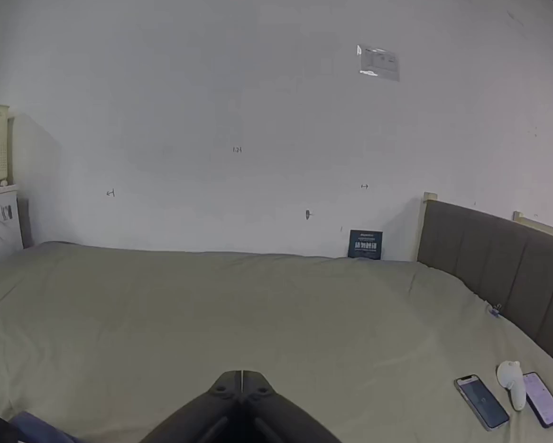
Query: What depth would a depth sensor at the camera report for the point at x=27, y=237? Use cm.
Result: About 116.2 cm.
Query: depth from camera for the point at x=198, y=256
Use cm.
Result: Approximately 110.0 cm.
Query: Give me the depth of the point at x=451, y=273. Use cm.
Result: The point at x=451, y=273 sits about 94.1 cm away.
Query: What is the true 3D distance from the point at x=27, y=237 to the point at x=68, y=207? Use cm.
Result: I get 41.5 cm.
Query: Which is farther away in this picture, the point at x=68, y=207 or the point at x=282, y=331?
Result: The point at x=68, y=207, it's more distant.
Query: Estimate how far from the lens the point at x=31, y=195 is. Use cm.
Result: Roughly 112.7 cm from the viewpoint.
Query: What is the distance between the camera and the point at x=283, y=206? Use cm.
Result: It's 125.7 cm away.
